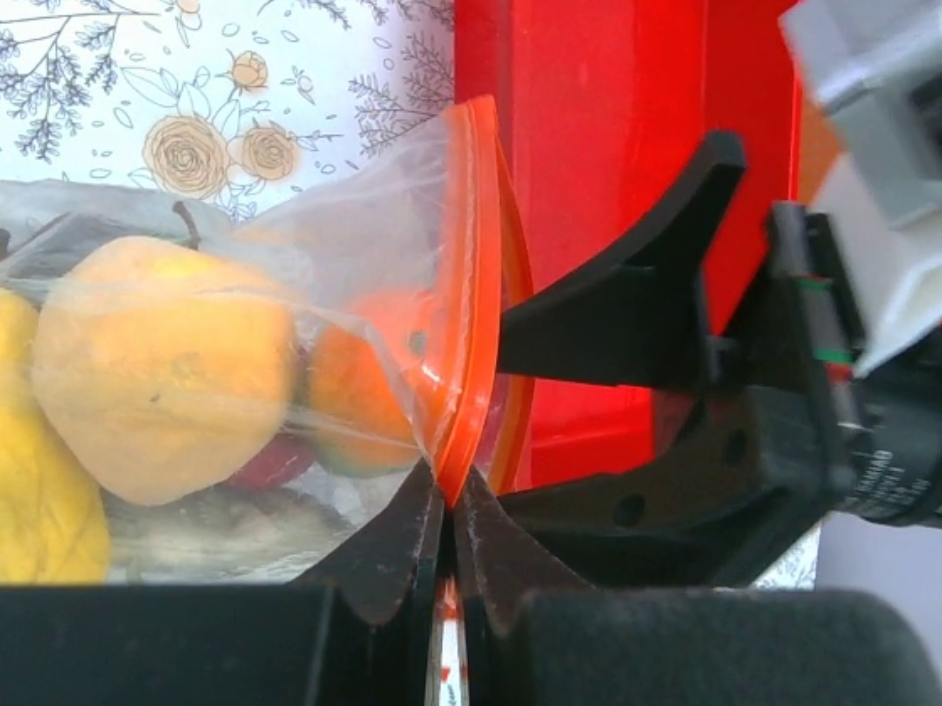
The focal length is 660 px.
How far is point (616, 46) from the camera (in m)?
0.476
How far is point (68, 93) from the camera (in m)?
0.281
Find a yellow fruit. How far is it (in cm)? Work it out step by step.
Location: (167, 357)
Edge pixels: (35, 337), (283, 413)
Apparent span = √((283 - 35)² + (413 - 337)²) = 259 px
Actual span ≈ 7.5 cm
Distance = focal length × actual span / apparent span = 660 × 7.5 / 259 = 19.1 cm
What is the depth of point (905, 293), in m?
0.138
